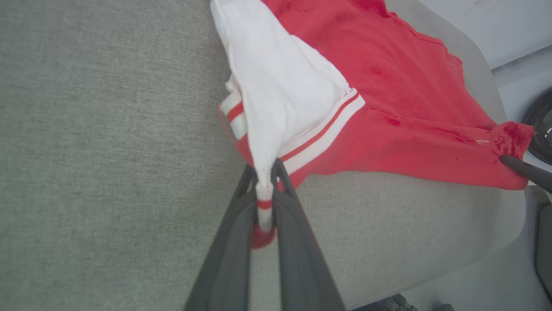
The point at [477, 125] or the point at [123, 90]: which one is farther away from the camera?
point at [477, 125]
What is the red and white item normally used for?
Wearing as clothing
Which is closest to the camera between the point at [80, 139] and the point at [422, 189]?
point at [80, 139]
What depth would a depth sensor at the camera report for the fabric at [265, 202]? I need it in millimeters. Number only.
78
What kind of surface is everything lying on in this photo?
A grey, fabric-like surface
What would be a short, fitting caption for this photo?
Gripper pinching a red and white garment
